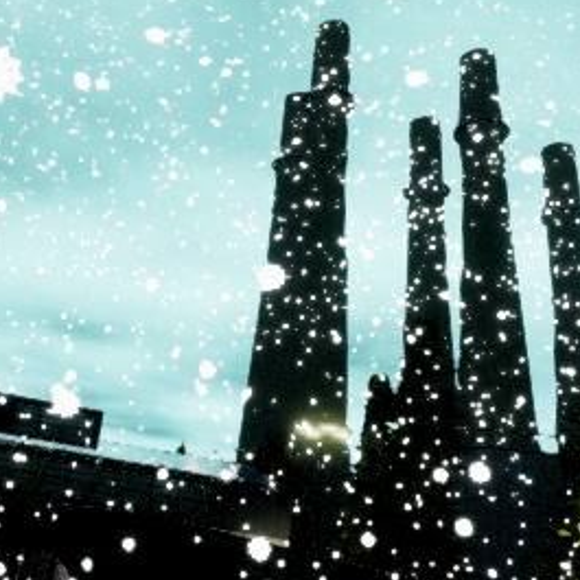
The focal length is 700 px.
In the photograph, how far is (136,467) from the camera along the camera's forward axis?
108ft

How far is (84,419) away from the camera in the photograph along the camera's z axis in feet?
118

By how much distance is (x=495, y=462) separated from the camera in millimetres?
47412

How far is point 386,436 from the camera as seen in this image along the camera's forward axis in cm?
4964

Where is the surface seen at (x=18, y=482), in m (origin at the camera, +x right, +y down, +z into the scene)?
(-12.71, 8.86, 31.43)

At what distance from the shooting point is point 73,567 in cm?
1688

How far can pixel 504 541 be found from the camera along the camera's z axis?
45.7 metres

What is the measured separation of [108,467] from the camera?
107 feet

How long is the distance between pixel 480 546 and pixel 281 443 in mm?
13895

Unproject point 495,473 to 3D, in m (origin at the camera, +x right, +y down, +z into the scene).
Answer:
(11.93, 11.02, 47.19)

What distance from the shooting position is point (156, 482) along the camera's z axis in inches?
1310

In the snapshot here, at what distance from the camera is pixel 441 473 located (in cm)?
701

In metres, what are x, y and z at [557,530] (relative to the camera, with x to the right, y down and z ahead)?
(12.94, 12.01, 39.97)
